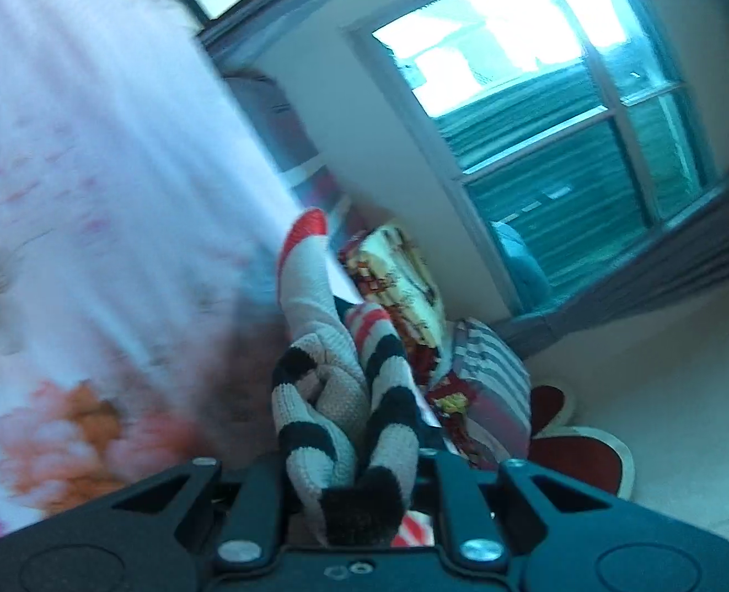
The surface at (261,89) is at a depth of 133.5 centimeters.
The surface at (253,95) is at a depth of 125.4 centimeters.
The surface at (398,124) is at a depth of 159.5 centimeters.
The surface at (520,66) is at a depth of 158.9 centimeters.
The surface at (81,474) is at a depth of 10.3 centimeters.
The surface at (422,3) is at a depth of 141.0 centimeters.
